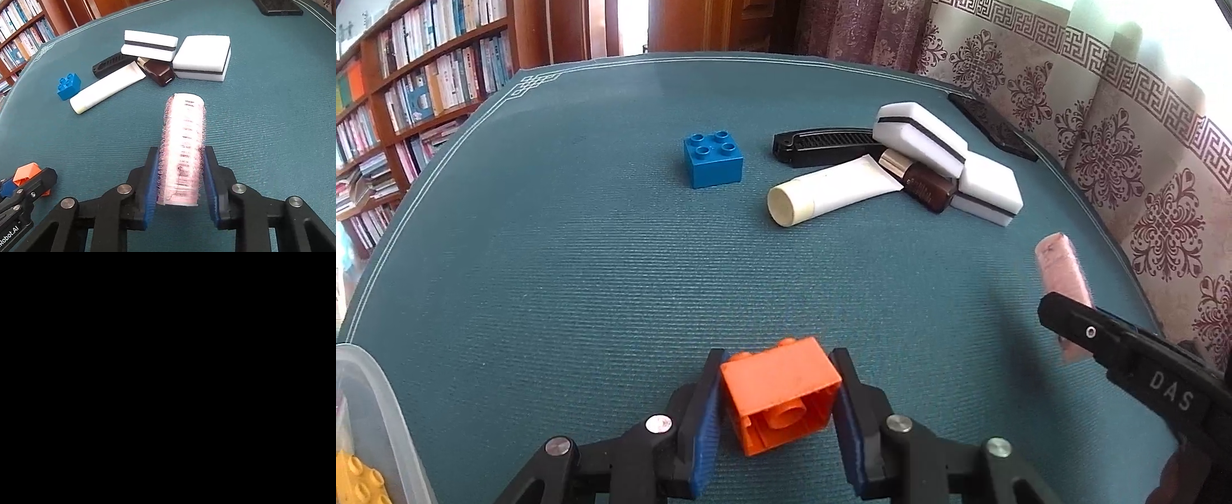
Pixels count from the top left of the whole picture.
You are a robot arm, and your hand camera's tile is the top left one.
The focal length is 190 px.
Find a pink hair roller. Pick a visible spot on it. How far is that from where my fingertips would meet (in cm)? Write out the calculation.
Where the fingertips would meet: at (180, 156), depth ≈ 12.9 cm
Pink hair roller: at (184, 142), depth ≈ 11.0 cm
Ahead = object depth - fingertip depth = 11.0 - 12.9 = -1.9 cm
Right of the fingertips ≈ 0.2 cm
Down from the fingertips ≈ -1.4 cm
Distance = √(ahead² + right² + down²) = √((-1.9)² + 0.2² + (-1.4)²) = 2.4 cm
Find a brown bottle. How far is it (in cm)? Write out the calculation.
Location: (159, 72)
Edges: (149, 77), (162, 61)
Size in the image = √((162 - 149)² + (77 - 61)²) = 21 px
True size ≈ 2.4 cm
Depth = focal length · true size / size in the image = 190 · 2.4 / 21 = 21.7 cm
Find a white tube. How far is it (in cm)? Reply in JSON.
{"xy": [106, 91], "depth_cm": 22.0}
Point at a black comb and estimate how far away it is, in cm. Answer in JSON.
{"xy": [111, 65], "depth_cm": 24.8}
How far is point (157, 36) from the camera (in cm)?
19.9
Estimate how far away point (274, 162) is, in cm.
12.9
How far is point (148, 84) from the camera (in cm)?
22.5
